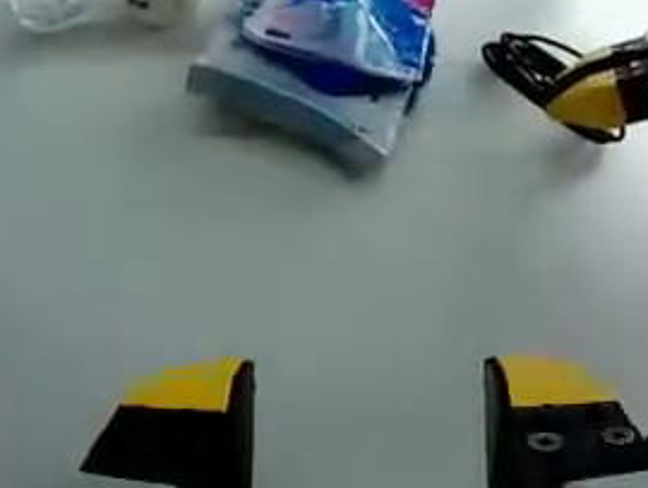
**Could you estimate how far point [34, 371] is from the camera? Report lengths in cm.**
15.5 cm

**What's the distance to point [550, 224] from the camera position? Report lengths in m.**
0.242 m

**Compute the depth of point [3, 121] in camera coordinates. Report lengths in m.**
0.209 m

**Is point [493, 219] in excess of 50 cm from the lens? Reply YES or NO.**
NO

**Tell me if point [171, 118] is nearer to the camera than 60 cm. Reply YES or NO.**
YES

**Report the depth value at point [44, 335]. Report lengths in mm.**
163 mm

